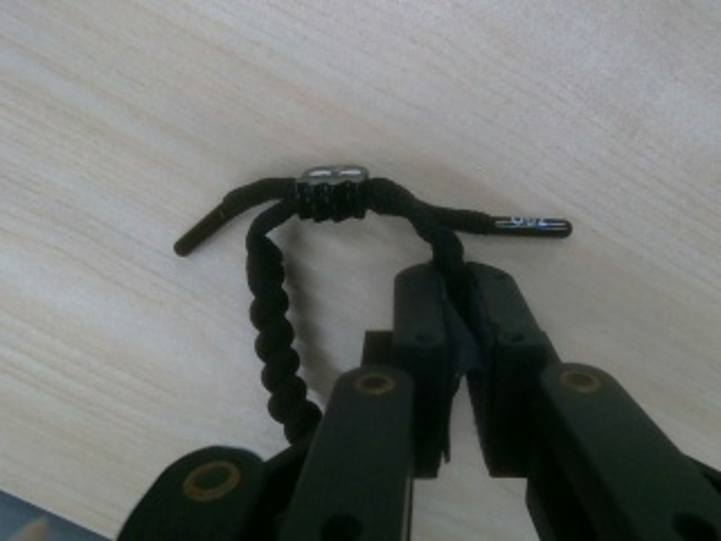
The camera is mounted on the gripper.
### Depth of point (x=404, y=415) from the viewer?
About 6.5 cm.

### Point (x=404, y=415) to the small metal-topped clasp near (x=334, y=190), how far?
It's about 5.7 cm.

### the depth at the small metal-topped clasp near (x=334, y=190)?
That's 10.8 cm.

### What's the camera's distance to point (x=555, y=267)?
That's 11.1 cm.

